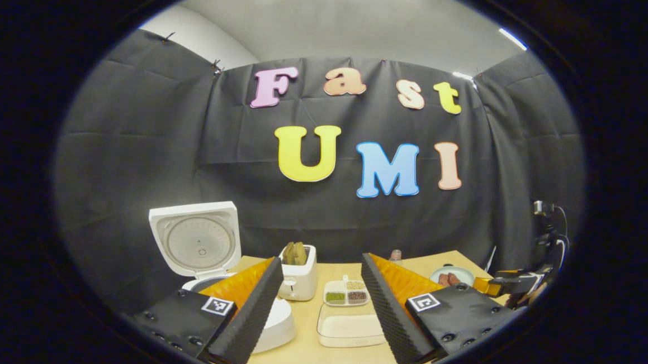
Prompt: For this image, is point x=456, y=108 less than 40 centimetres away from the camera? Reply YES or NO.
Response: NO.

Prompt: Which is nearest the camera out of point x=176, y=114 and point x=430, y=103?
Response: Point x=176, y=114.

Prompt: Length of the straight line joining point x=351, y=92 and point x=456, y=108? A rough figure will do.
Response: About 72 centimetres.

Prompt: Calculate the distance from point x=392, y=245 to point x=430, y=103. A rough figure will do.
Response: About 101 centimetres.

